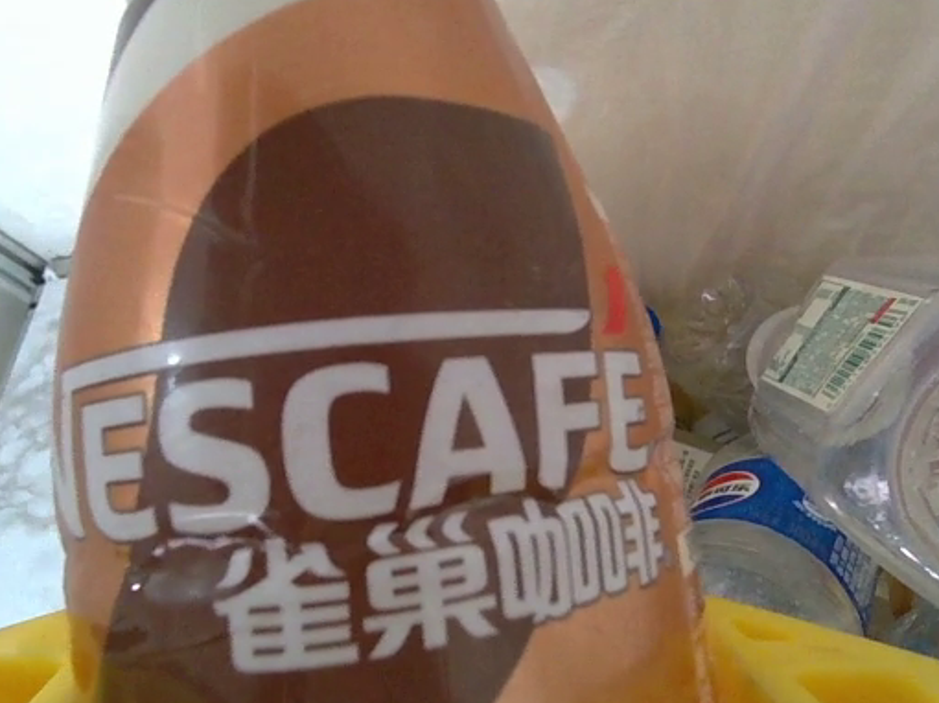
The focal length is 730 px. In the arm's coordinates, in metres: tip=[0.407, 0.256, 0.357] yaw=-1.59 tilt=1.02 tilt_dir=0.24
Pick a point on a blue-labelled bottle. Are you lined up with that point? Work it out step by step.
Blue-labelled bottle: pixel (774, 503)
Going straight down, the gripper lands at: (437, 626)
Gap right in the picture ≈ 0.049 m
Gap up in the picture ≈ 0.048 m
Picture right, in the arm's axes = (cos(yaw), sin(yaw)) = (cos(-1.59), sin(-1.59)) = (-0.019, -1.000)
Picture up, in the arm's axes = (-sin(yaw), cos(yaw)) = (1.000, -0.019)
Move = gap right * picture right + gap up * picture up = 0.049 * (-0.019, -1.000) + 0.048 * (1.000, -0.019) = (0.047, -0.050) m
New position = tip + move = (0.407, 0.256) + (0.047, -0.050) = (0.454, 0.206) m
Length of the move = sqrt(0.047^2 + (-0.050)^2) = 0.069 m
Lined up (within 0.02 m)? 0.069 >= 0.02, so no
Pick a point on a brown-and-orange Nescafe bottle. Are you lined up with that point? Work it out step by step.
Brown-and-orange Nescafe bottle: pixel (378, 453)
Going straight down, the gripper lands at: (437, 626)
Gap right in the picture ≈ 0.014 m (measured in the arm's xy plane; from this camera angle, the point appears left of the landing spot)
Gap up in the picture ≈ 0.004 m
Picture right, in the arm's axes = (cos(yaw), sin(yaw)) = (cos(-1.59), sin(-1.59)) = (-0.019, -1.000)
Picture up, in the arm's axes = (-sin(yaw), cos(yaw)) = (1.000, -0.019)
Move = gap right * picture right + gap up * picture up = 0.014 * (-0.019, -1.000) + 0.004 * (1.000, -0.019) = (0.004, -0.014) m
New position = tip + move = (0.407, 0.256) + (0.004, -0.014) = (0.411, 0.242) m
Length of the move = sqrt(0.004^2 + (-0.014)^2) = 0.015 m
Lined up (within 0.02 m)? 0.015 < 0.02, so yes
